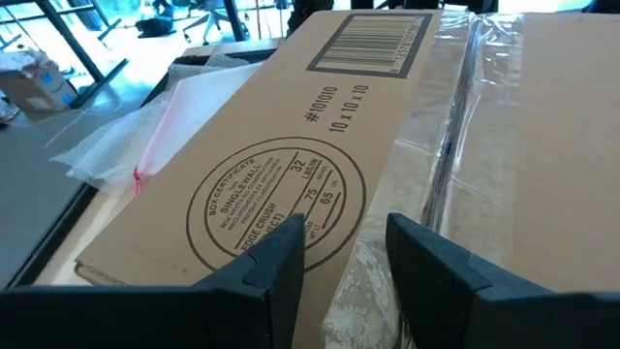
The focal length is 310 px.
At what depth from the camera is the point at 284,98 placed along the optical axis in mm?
194

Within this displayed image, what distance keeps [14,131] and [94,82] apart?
0.68 m

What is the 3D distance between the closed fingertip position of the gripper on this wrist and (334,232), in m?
0.02

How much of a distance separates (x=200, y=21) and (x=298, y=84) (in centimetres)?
333.4

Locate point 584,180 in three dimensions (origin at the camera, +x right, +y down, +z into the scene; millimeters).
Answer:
(122, 2, 139)

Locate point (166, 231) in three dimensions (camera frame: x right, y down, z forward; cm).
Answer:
(-6.4, 2.4, 13.6)

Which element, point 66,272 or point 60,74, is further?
point 60,74

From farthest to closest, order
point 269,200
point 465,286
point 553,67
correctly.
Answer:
1. point 553,67
2. point 269,200
3. point 465,286

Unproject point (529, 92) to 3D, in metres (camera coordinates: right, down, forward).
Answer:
(0.127, -0.049, 0.181)

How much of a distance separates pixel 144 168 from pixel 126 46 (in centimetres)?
330.2

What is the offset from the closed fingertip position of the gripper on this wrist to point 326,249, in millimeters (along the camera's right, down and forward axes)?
(-5, 9, 10)

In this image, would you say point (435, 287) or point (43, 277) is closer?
point (435, 287)

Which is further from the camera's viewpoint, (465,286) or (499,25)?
(499,25)

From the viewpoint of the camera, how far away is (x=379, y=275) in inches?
4.24

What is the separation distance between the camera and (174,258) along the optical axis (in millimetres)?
126

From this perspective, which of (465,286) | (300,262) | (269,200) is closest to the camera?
(465,286)

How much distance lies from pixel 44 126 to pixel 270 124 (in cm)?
297.3

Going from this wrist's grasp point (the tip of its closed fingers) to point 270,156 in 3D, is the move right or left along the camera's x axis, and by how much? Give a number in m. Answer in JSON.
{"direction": "left", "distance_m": 0.031}

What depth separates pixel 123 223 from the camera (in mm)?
142

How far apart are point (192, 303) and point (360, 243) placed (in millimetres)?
90

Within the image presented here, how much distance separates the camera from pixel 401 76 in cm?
19.5

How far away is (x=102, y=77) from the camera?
2660 mm

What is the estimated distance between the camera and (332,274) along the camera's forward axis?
0.368 feet

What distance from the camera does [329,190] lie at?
140 millimetres

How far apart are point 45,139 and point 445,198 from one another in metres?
2.90

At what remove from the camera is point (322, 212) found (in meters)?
0.13

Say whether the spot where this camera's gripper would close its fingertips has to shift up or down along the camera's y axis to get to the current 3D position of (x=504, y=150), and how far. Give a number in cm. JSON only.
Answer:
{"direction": "up", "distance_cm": 3.2}
